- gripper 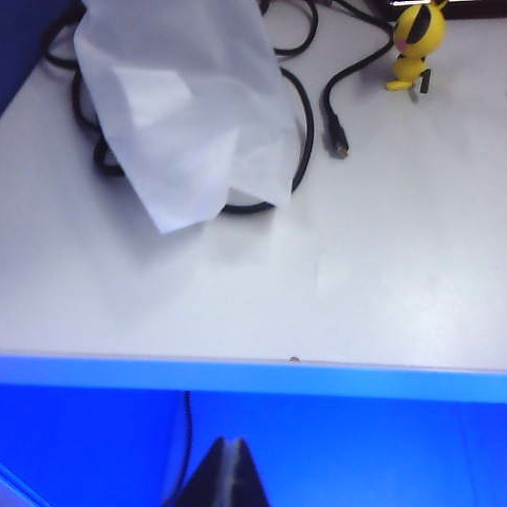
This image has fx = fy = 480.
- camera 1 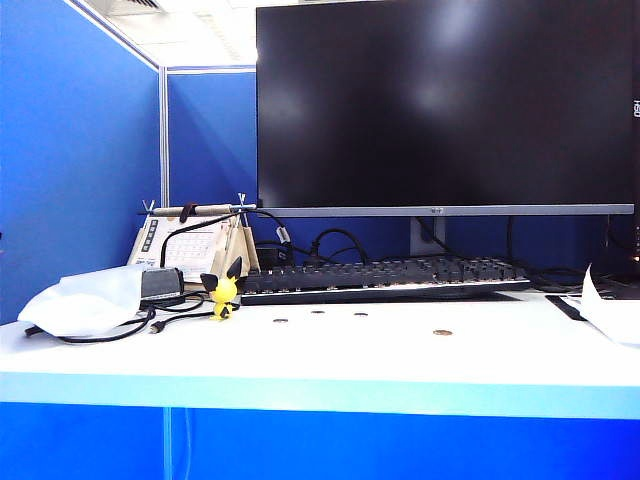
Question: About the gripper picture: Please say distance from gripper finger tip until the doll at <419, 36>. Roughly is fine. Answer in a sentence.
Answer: The doll at <419, 36> lies roughly 26 centimeters from the fingertips.

